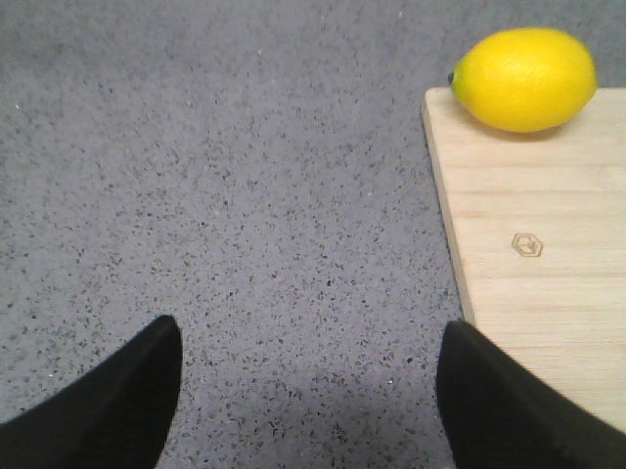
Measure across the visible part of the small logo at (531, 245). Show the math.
True span: about 1.7 cm
Edges: (512, 245), (542, 245)
Span in pixels = 542 - 512 = 30 px
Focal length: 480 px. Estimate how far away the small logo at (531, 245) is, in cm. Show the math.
Distance from the camera = focal length * true span / span in pixels = 480 * 1.7 / 30 = 27.2 cm
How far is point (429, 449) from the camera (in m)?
0.236
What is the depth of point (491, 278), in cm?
26.9
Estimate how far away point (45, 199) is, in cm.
31.7
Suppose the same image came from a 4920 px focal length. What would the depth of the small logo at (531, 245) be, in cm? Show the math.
Distance from the camera = focal length * true span / span in pixels = 4920 * 1.7 / 30 = 278.8 cm
